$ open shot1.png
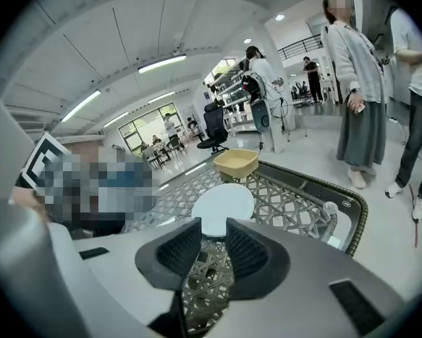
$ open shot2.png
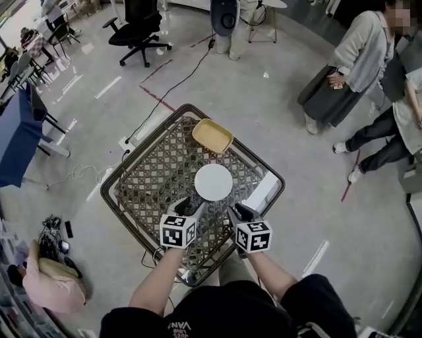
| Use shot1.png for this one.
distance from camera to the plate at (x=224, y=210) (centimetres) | 26 |
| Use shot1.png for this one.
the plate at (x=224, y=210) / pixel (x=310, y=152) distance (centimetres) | 178 |
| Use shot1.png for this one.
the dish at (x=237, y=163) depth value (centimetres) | 43 |
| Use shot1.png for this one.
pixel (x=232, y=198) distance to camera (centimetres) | 28 |
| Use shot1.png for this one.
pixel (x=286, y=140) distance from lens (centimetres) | 181 |
